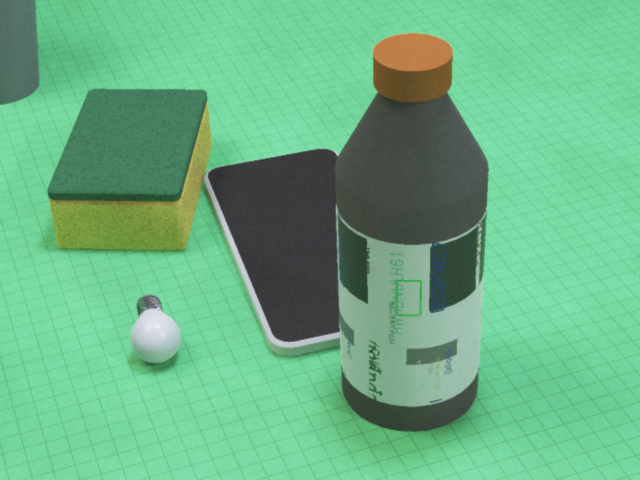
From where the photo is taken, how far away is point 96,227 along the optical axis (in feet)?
2.22

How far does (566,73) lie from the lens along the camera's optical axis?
2.693ft

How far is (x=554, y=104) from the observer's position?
79.1 cm

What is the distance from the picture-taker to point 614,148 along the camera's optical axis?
2.462 feet

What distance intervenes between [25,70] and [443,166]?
1.260 ft

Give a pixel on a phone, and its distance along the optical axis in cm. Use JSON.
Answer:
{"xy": [284, 244], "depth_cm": 67.3}

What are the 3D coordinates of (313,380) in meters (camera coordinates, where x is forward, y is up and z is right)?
(0.602, -0.063, -0.003)

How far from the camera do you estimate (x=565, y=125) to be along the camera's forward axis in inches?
30.39

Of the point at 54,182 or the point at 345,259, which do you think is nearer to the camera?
the point at 345,259

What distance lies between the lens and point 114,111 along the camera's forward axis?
728 mm

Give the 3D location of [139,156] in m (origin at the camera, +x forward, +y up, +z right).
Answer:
(0.690, 0.043, -0.093)

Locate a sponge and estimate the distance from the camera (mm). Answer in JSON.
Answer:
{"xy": [132, 170], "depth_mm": 679}

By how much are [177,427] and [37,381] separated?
74 millimetres

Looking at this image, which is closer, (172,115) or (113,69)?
(172,115)

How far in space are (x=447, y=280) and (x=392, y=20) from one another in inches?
15.42

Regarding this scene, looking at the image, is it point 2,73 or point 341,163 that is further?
point 2,73

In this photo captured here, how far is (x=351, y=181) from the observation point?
516mm

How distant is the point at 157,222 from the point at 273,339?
0.329ft

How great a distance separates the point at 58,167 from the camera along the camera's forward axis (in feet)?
2.24
